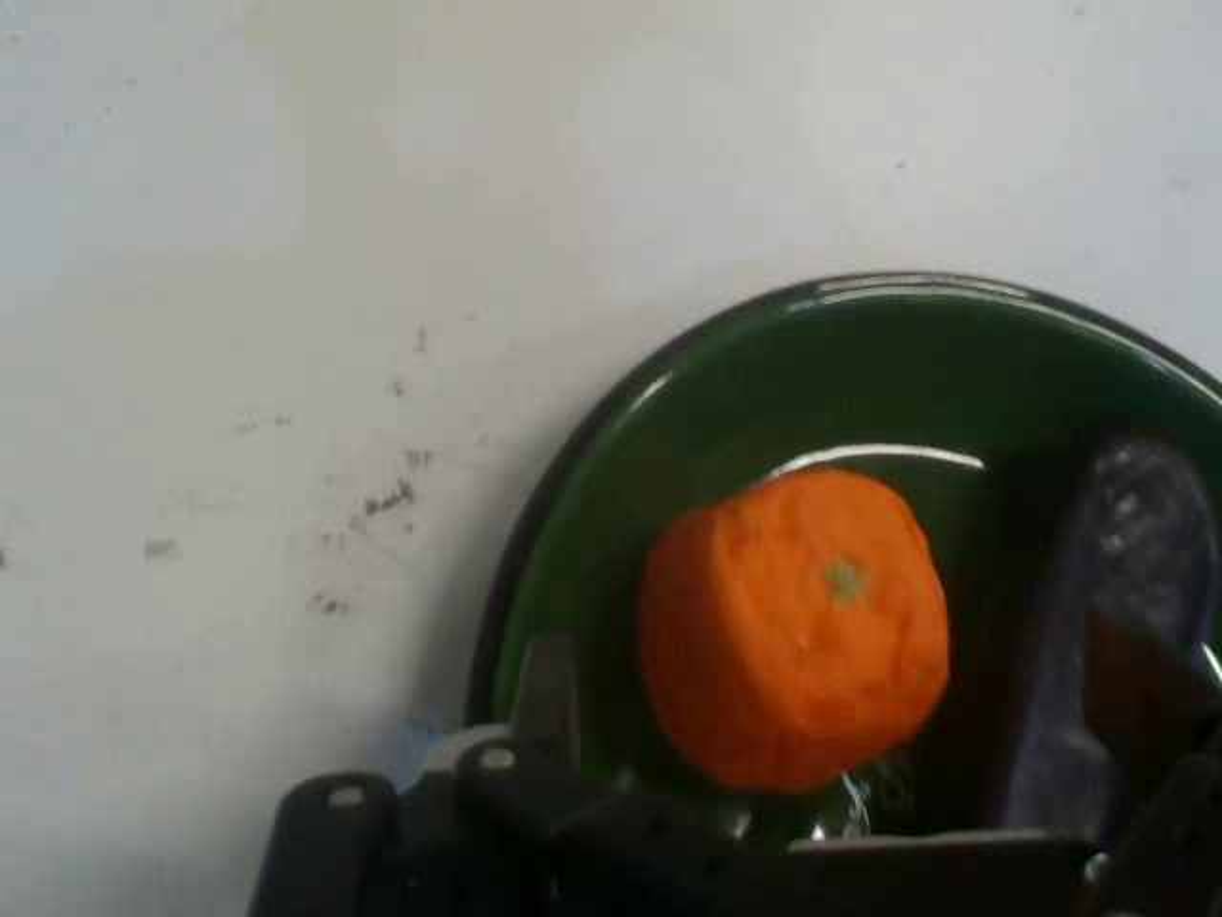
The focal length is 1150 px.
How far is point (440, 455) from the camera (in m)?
0.263
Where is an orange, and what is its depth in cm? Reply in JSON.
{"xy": [793, 633], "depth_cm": 22.2}
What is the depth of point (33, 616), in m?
0.231
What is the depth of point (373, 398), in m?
0.264
